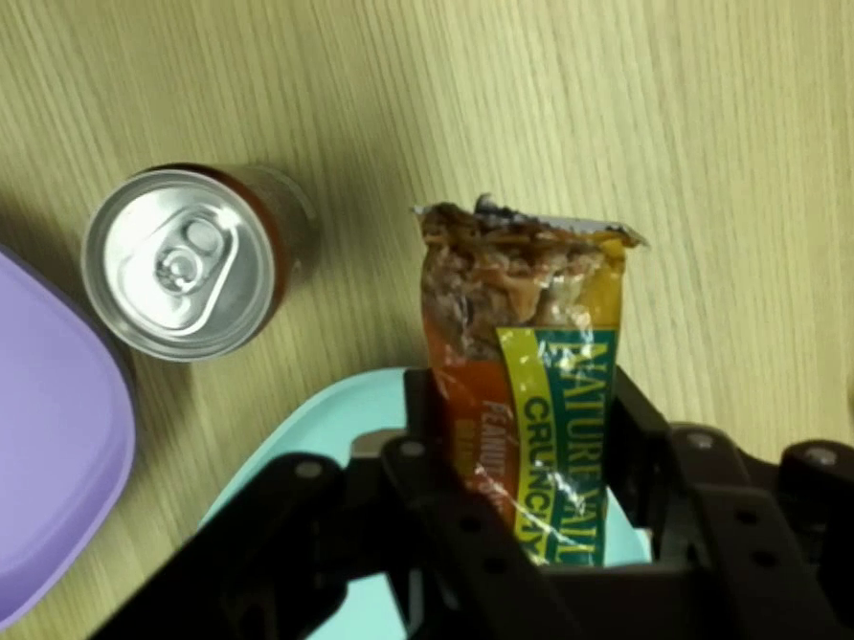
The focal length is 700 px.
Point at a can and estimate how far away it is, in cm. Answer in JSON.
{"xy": [200, 240], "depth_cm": 19.5}
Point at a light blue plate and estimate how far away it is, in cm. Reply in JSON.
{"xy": [357, 408], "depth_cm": 31.0}
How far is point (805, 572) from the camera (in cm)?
8.3
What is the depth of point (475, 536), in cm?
9.2
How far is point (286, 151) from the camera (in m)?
0.288
